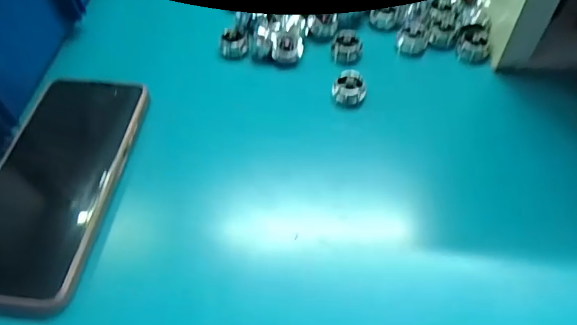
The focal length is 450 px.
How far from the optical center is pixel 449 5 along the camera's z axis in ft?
1.289

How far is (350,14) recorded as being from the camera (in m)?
0.397

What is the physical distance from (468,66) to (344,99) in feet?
0.389

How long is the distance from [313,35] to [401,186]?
0.675 feet

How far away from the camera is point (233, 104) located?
0.457 m

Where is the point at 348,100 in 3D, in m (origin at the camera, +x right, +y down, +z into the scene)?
(0.046, -0.047, 0.338)

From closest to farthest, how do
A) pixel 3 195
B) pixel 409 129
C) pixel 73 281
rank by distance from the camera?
pixel 73 281 → pixel 3 195 → pixel 409 129

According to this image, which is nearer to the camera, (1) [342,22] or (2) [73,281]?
(2) [73,281]

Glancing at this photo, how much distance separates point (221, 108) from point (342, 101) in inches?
6.23

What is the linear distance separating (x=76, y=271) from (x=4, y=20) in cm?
20.1

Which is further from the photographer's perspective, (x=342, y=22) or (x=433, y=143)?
(x=433, y=143)

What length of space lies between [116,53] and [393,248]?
14.95 inches

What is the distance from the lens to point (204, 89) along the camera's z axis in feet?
1.428

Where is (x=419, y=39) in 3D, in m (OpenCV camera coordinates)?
(0.109, -0.102, 0.371)

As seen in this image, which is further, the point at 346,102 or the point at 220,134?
the point at 220,134

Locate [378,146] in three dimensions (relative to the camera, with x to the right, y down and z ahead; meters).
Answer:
(0.097, -0.017, 0.484)

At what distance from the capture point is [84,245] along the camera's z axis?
268mm

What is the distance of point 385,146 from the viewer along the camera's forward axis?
0.481 m

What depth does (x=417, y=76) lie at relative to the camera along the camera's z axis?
1.299ft

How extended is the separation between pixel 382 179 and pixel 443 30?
0.182 metres

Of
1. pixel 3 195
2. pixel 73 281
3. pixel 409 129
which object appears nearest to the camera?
pixel 73 281

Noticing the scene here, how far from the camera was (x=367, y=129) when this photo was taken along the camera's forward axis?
0.471 meters

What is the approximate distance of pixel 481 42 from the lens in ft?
1.191
